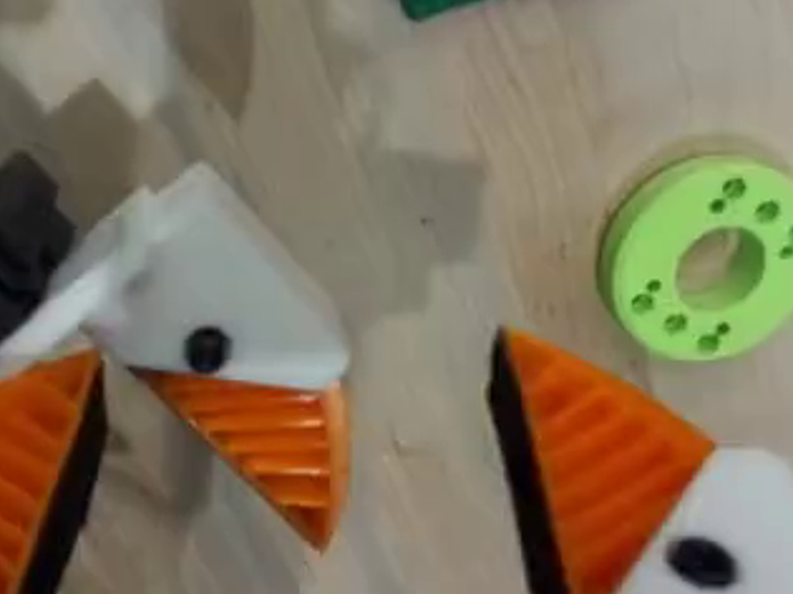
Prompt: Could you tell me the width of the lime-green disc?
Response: around 8.6 cm

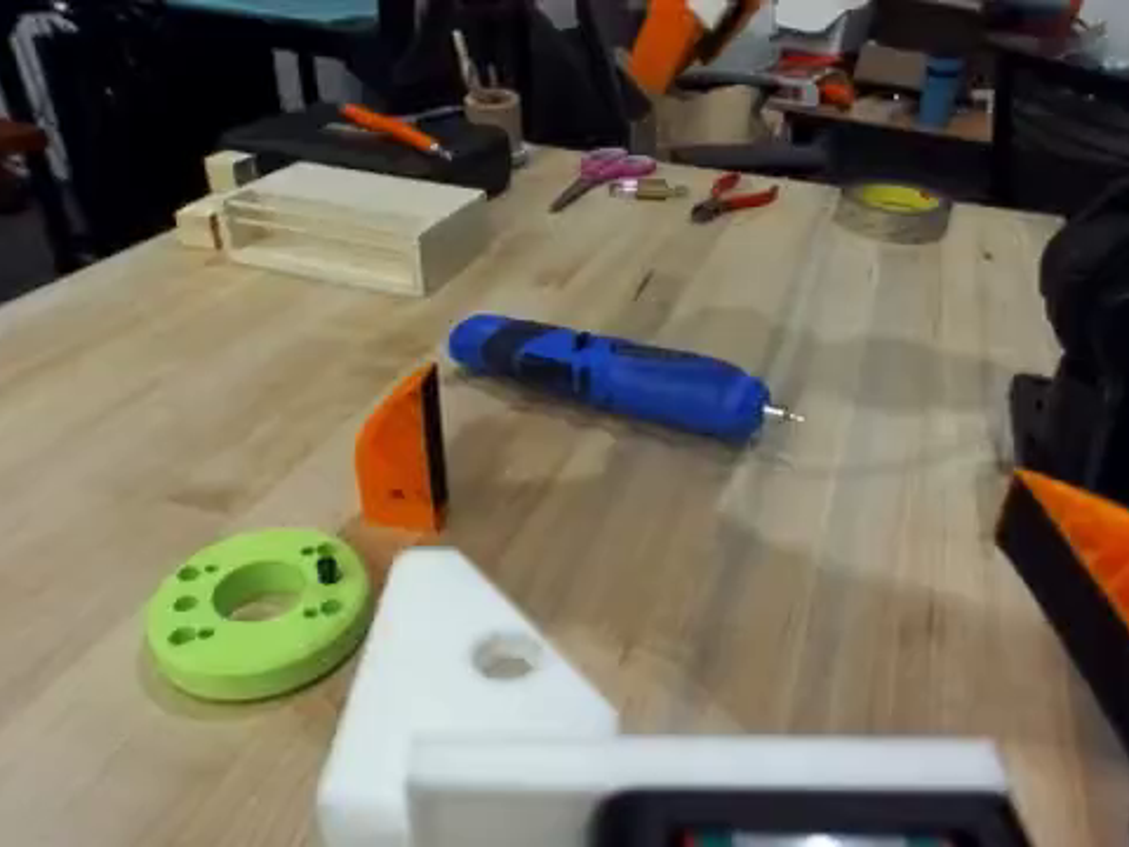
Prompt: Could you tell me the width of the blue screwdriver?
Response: around 4.2 cm

